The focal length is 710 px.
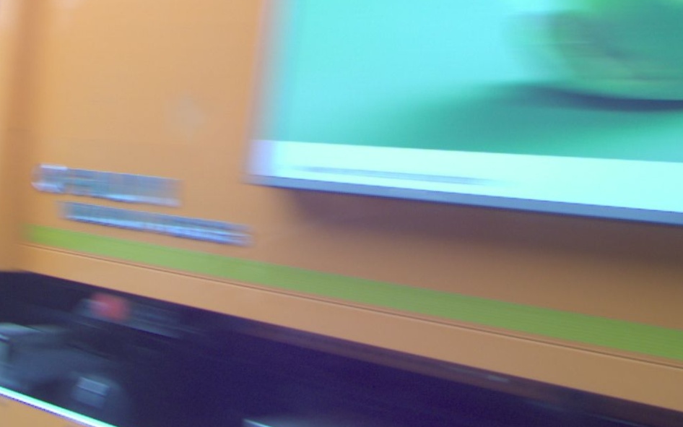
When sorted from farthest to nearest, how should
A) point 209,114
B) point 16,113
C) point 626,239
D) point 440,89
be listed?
1. point 16,113
2. point 209,114
3. point 440,89
4. point 626,239

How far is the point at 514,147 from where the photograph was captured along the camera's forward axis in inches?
53.9

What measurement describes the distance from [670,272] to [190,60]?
3.68 feet

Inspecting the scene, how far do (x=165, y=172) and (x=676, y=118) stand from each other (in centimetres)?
112

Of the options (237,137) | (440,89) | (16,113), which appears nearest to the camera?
(440,89)

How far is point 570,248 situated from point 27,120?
1.72m

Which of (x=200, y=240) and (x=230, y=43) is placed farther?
(x=200, y=240)

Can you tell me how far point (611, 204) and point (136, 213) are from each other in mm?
1116

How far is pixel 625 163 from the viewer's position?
1.19 m

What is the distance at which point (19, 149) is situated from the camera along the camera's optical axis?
2169mm

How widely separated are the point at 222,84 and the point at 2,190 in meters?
0.96

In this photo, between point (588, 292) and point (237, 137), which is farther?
point (237, 137)

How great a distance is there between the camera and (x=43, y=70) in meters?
2.20

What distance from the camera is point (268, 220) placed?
5.21 ft

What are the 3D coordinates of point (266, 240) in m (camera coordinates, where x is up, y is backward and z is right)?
(-0.06, -1.50, -0.16)

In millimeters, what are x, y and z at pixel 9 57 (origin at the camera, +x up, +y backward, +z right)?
(457, -2135, -1016)

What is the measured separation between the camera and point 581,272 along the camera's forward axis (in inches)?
52.2

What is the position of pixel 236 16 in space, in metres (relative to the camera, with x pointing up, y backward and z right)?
(0.41, -1.55, -0.23)

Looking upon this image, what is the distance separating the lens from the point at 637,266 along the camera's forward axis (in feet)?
3.65

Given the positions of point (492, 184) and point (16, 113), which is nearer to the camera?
point (492, 184)

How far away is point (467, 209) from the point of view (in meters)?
1.21

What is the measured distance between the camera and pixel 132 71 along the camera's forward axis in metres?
1.77

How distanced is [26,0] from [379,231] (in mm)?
1494
